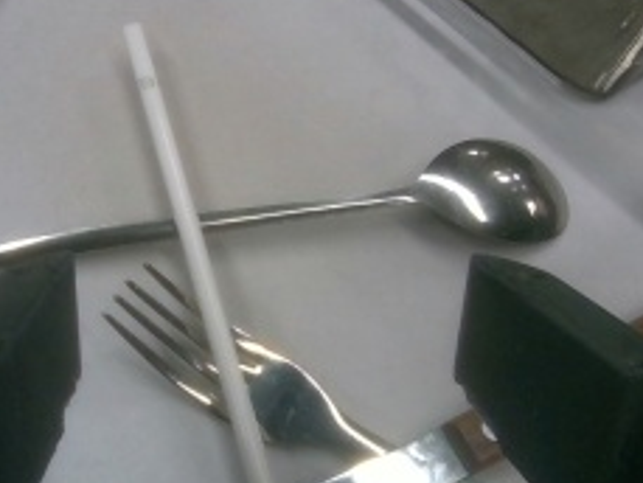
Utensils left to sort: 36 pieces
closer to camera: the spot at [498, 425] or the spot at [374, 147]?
Comparing the spot at [498, 425] and the spot at [374, 147], the smaller distance from the camera belongs to the spot at [498, 425].

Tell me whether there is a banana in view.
No, there is no banana in view.

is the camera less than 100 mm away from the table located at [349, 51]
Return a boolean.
False

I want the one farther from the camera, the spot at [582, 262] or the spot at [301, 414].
Comparing the spot at [582, 262] with the spot at [301, 414], the object at greater depth is the spot at [582, 262].

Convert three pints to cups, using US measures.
Three US pints equal six cups.

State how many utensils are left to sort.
There are 36 pieces left to sort.

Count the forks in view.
One fork.

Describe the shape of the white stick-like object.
It is long, thin and straight, like a narrow rod.

